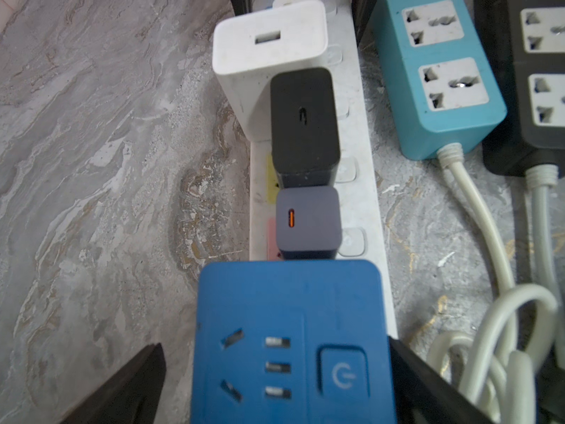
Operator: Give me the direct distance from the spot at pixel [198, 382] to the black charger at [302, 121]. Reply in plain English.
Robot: Roughly 10.0 cm in a straight line.
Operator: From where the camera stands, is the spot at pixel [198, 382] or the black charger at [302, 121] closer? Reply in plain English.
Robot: The spot at pixel [198, 382] is the nearer one.
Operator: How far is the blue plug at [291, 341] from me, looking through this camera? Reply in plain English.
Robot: Approximately 7.3 cm.
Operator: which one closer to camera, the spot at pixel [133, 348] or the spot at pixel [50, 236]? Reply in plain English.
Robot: The spot at pixel [133, 348] sits closer.
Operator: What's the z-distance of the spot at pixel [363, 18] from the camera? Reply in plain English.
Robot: Approximately 18.1 cm.
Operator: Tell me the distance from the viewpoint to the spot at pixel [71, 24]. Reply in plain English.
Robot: Roughly 27.1 cm.
